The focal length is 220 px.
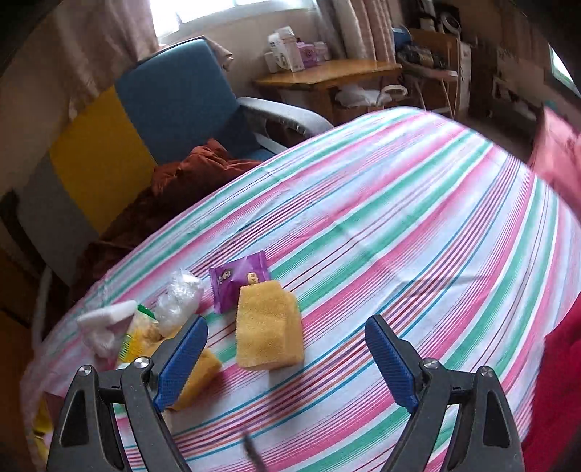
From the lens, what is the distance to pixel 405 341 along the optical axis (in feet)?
0.271

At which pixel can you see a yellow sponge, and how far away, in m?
[267,327], 0.145 m

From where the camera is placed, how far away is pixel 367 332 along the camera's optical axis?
0.358ft

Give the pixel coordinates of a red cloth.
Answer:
[556,381]

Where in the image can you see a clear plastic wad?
[180,296]

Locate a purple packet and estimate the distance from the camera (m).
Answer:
[238,278], 0.206 m

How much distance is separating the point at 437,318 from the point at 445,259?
0.064 metres

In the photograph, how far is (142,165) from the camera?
0.637m

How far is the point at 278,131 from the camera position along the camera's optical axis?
1097mm

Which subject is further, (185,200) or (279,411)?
(185,200)

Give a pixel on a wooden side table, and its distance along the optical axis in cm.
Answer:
[327,74], 61.4 cm

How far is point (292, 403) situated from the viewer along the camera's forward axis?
15.4 centimetres

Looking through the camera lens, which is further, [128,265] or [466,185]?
[128,265]

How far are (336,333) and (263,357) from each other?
7.4 centimetres

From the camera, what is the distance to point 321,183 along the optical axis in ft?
0.956

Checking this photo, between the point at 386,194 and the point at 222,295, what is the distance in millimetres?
223

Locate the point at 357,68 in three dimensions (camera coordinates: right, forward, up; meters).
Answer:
(0.292, 0.634, 0.744)

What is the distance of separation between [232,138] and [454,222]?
0.776 metres

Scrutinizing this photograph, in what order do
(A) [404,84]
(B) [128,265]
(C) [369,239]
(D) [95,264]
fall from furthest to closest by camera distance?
(A) [404,84]
(D) [95,264]
(B) [128,265]
(C) [369,239]

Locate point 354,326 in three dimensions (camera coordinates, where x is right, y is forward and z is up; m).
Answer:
(0.059, 0.179, -0.063)

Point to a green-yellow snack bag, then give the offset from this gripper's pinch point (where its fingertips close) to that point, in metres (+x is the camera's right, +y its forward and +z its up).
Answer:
[140,332], offset (-0.169, 0.078, -0.055)

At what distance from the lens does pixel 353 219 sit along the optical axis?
0.244m

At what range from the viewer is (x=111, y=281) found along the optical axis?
303 millimetres
